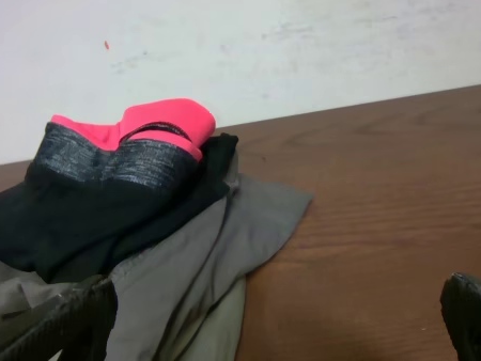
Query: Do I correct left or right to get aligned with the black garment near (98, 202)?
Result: Left
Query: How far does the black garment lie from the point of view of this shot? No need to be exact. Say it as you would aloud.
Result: Two hundred twenty-nine millimetres
